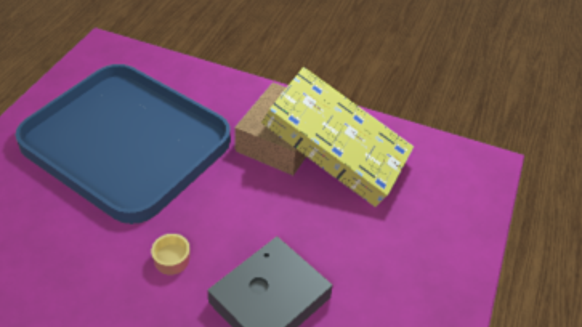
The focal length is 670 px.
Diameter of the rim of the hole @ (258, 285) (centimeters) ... 2.2 cm
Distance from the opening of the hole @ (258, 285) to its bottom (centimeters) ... 0.7 cm
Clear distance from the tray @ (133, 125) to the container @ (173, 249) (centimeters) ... 4.7 cm
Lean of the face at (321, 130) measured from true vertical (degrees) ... 68°
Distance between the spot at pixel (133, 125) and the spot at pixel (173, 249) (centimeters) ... 23.6 cm
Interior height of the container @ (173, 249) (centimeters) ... 1.6 cm
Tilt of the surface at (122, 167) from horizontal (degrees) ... 0°
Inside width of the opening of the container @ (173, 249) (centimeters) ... 4.0 cm
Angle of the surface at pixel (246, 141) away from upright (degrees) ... 1°
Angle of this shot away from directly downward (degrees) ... 42°
